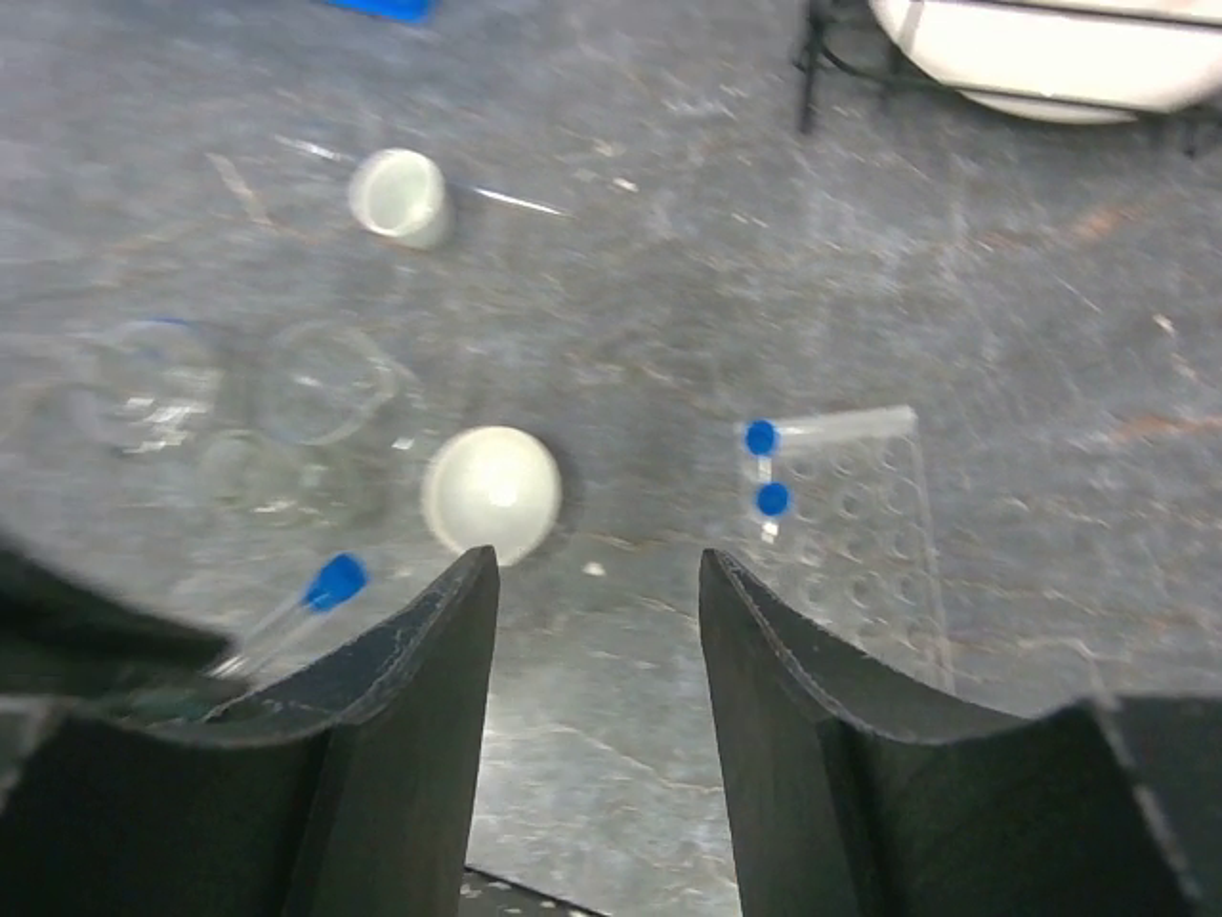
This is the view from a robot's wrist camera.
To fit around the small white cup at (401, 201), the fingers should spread 0.050 m.
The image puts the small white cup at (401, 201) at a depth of 0.392 m.
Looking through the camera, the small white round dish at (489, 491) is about 0.365 m away.
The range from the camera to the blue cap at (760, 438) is 0.280 m.
